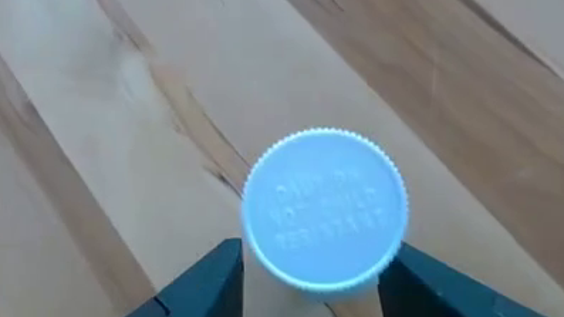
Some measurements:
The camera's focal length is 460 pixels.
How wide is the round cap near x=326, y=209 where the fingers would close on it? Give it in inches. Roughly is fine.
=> Probably around 1in.
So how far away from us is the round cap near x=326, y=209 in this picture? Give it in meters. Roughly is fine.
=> Around 0.07m.
